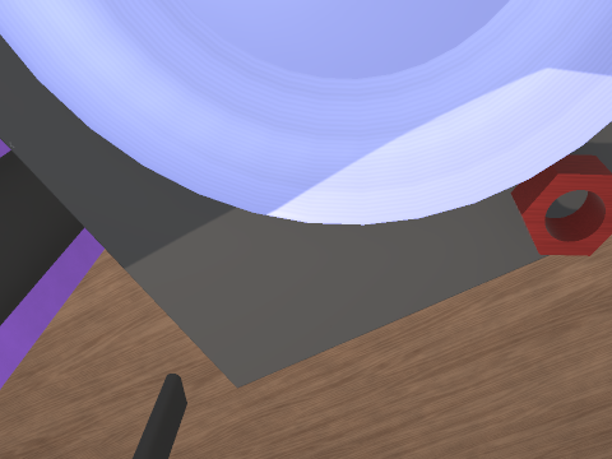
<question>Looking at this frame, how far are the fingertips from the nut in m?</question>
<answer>roughly 0.152 metres</answer>
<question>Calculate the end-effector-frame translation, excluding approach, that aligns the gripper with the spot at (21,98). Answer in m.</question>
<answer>0.151 metres left, 0.025 metres up</answer>
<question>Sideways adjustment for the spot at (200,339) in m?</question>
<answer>0.096 metres left</answer>
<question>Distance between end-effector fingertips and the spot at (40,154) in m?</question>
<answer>roughly 0.200 metres</answer>
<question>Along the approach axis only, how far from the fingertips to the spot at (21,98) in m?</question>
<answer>roughly 0.133 metres</answer>
